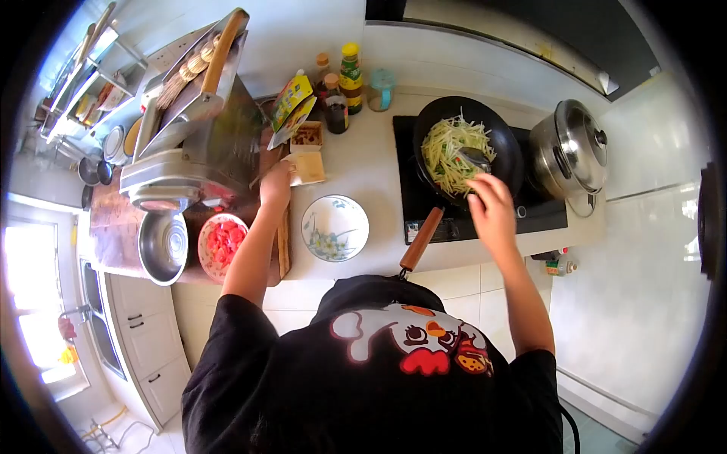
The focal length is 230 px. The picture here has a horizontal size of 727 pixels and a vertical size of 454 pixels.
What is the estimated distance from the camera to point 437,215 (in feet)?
1.582

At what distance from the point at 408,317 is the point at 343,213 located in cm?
43.4

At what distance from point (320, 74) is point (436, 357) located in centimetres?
63.1

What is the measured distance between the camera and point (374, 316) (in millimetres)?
241

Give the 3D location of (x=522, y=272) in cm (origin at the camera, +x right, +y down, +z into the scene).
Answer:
(26.1, 8.1, 30.7)

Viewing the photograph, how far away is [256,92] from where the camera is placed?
24.07 inches

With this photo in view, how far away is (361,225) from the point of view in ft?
2.038

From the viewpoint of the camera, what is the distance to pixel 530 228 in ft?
2.498

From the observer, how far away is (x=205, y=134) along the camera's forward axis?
0.335m

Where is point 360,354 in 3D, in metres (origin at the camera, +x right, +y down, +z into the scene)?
(-0.001, 0.128, 0.199)

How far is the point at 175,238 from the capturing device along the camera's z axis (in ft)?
1.879

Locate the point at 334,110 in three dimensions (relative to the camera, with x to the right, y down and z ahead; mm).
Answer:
(-71, -293, 555)

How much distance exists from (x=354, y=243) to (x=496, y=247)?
386 millimetres

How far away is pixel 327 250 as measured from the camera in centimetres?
62.7

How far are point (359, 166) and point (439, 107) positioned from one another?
0.971ft

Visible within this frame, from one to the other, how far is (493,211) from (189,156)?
1.659 ft

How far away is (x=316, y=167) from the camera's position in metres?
0.605
